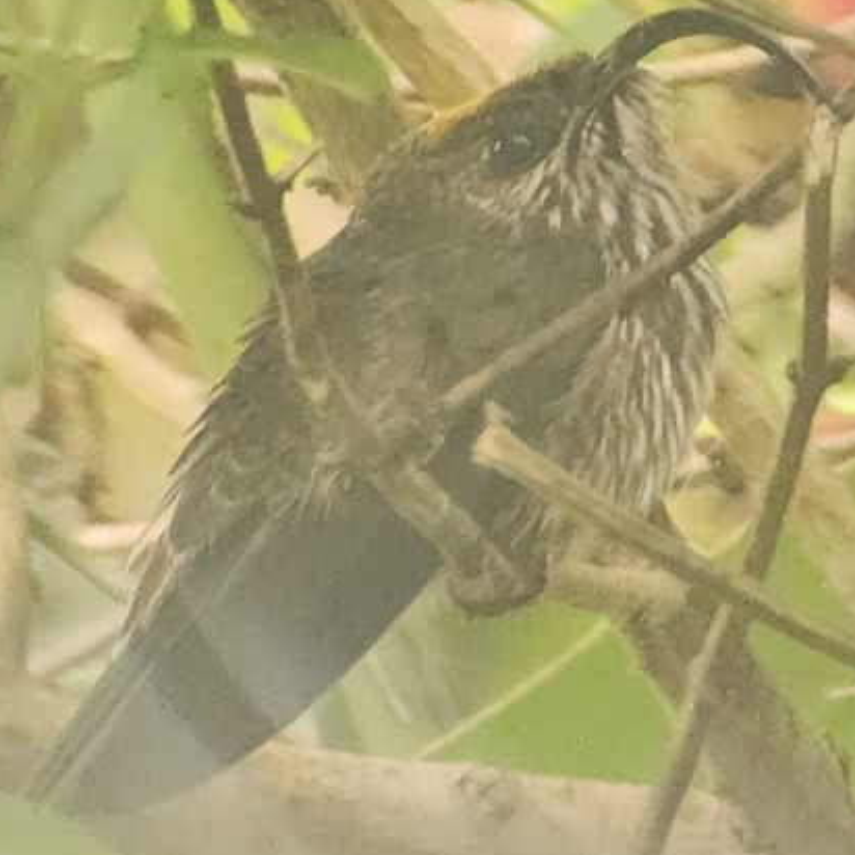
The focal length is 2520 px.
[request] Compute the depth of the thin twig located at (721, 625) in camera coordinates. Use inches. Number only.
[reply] 11.4
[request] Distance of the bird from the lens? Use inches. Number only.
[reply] 11.3
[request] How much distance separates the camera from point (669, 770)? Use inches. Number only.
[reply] 11.4
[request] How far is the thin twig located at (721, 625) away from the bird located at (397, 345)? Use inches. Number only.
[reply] 1.9
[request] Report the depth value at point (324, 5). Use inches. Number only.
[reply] 11.4
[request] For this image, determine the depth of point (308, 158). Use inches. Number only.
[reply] 11.4
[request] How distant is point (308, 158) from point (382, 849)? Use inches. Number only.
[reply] 3.2
